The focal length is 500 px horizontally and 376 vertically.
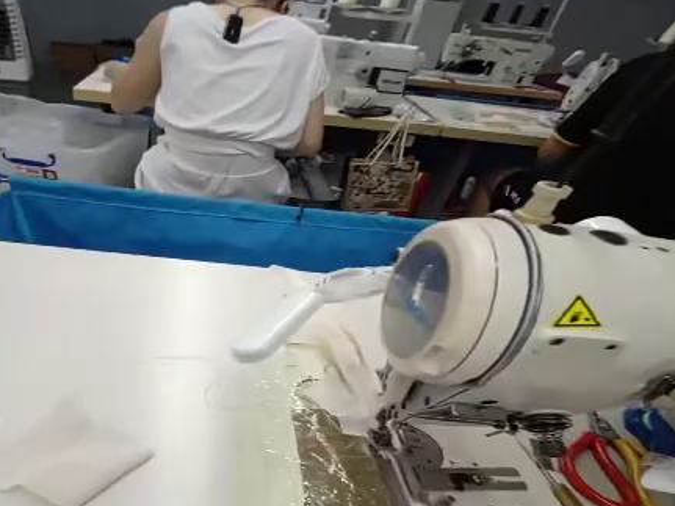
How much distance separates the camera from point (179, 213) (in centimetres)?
85.4

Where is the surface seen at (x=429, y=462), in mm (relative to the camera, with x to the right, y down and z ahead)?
(76, 218, 378)

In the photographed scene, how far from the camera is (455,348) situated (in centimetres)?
24.1

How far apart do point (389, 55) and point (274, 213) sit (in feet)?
2.956

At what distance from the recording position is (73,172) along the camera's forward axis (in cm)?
135.1

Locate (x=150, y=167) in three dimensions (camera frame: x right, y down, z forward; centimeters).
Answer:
(-47.6, -28.6, 129.8)

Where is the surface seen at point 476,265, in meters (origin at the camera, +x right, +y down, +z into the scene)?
(0.060, 0.010, 0.243)

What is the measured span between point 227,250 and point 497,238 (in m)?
0.685

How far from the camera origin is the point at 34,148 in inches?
49.73

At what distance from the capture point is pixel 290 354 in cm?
48.2

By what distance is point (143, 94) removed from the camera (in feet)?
4.038

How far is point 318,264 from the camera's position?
0.950 meters

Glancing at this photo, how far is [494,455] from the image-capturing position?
1.327 feet

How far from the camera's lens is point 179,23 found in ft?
3.604
